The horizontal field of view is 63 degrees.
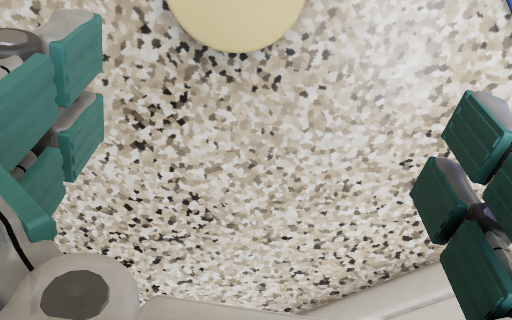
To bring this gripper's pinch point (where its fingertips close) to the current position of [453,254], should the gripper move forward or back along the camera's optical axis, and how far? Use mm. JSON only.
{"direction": "back", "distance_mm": 18}

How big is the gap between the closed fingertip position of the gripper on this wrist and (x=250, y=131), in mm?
116

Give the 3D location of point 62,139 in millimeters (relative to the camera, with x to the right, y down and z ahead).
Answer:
(-58, -6, 123)

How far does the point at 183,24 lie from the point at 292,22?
0.056m

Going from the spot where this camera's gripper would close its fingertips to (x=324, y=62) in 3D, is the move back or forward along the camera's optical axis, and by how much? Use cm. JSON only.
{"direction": "forward", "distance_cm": 8.7}

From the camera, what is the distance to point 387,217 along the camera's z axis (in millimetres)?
303

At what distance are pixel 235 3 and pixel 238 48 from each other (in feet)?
0.075

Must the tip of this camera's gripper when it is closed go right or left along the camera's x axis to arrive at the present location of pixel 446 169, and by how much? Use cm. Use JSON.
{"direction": "right", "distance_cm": 6.1}

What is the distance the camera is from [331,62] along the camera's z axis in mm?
235

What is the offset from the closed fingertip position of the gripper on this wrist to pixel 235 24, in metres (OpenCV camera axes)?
(-0.017, -0.053, 0.063)

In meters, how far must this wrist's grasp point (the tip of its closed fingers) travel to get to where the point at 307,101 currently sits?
0.106

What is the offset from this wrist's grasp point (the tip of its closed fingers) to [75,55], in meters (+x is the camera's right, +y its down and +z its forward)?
(-0.056, -0.012, -0.034)

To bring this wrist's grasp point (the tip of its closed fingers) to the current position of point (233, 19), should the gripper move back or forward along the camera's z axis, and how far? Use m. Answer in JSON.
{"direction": "forward", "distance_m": 0.062}

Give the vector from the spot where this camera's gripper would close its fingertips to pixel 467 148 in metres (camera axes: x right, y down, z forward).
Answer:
(0.061, 0.012, -0.015)

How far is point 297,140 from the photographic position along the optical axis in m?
0.266

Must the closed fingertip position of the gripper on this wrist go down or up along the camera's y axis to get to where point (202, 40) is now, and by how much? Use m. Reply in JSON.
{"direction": "up", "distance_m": 0.046}

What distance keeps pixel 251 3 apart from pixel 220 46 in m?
0.028

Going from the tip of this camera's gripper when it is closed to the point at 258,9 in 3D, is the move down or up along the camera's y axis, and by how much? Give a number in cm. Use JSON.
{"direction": "up", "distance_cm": 5.9}

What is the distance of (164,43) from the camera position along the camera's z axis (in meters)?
0.231

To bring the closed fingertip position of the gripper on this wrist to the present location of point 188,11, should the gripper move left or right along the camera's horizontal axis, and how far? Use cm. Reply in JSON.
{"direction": "left", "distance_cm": 4.1}
